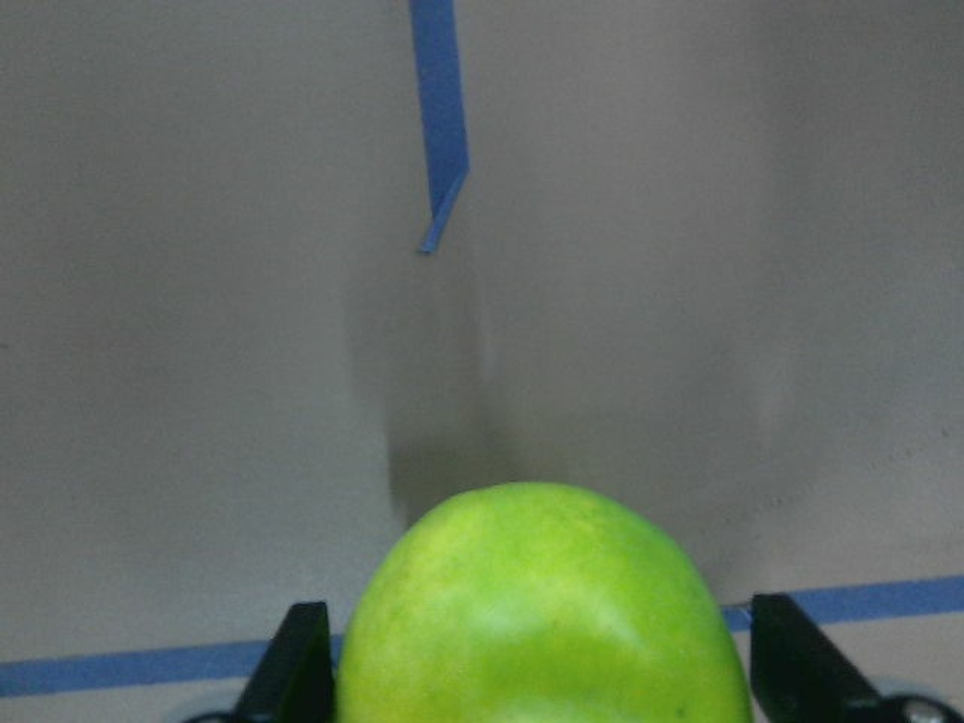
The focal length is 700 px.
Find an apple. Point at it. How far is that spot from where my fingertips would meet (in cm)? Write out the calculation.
Where the fingertips would meet: pixel (536, 613), depth ≈ 16.0 cm
Apple: pixel (530, 603), depth ≈ 13.3 cm
Ahead = object depth − fingertip depth = 13.3 − 16.0 = -2.7 cm
Right of the fingertips ≈ -0.3 cm
Down from the fingertips ≈ -1.2 cm
Straight-line distance = √(ahead² + right² + down²) = √((-2.7)² + (-0.3)² + (-1.2)²) = 3.0 cm
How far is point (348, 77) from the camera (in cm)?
15.9
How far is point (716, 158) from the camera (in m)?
0.159
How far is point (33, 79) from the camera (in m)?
0.162
